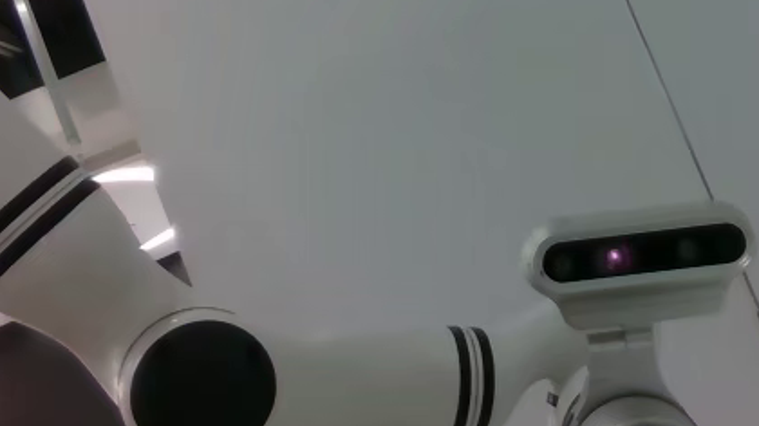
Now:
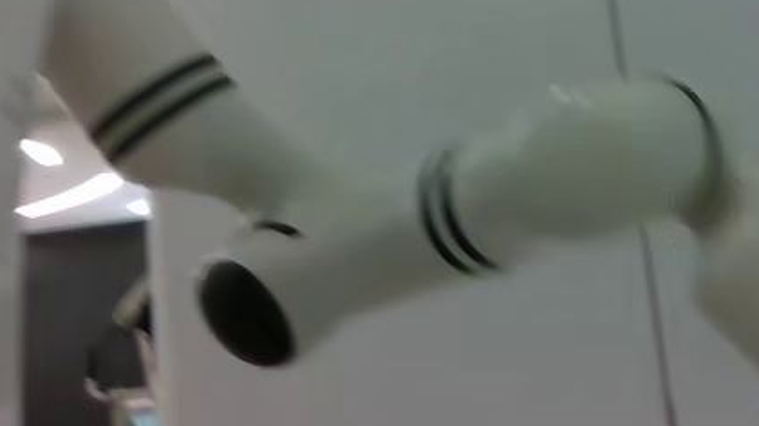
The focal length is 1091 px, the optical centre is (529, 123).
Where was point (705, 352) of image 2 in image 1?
out of view
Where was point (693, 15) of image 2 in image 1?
out of view
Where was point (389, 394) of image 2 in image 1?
hidden
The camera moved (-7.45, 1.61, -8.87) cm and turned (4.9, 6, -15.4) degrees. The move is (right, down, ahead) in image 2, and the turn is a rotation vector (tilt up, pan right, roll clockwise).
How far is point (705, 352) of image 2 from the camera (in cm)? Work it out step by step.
Same point in image 1: out of view, so can't triangulate
Depth ≈ 89.1 cm
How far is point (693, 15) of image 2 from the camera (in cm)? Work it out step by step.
Same point in image 1: out of view, so can't triangulate
Depth ≈ 94.1 cm
